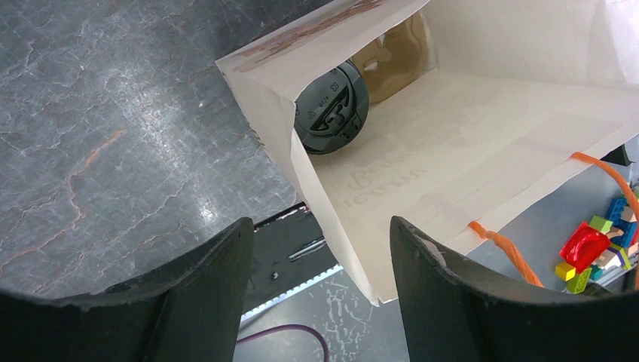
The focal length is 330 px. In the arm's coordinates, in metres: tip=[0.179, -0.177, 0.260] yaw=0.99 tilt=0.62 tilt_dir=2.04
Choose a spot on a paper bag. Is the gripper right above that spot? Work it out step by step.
Paper bag: at (456, 156)
Going straight down, the gripper lands at: (246, 126)
Offset right in the image ≈ 0.118 m
Offset up in the image ≈ 0.007 m (measured parallel to the ground, though from here the point appears below the landing spot)
Image right, in the arm's axes = (cos(yaw), sin(yaw)) = (cos(0.99), sin(0.99)) = (0.549, 0.836)
Image up, in the arm's axes = (-sin(yaw), cos(yaw)) = (-0.836, 0.549)
Move = offset right · image right + offset up · image up = 0.118 · (0.549, 0.836) + 0.007 · (-0.836, 0.549) = (0.059, 0.102) m
Goal = tip + move = (0.179, -0.177) + (0.059, 0.102) = (0.238, -0.075) m
Distance to move = √(0.059² + 0.102²) = 0.118 m
Lined up (within 0.02 m)? 0.118 ≥ 0.02, so no
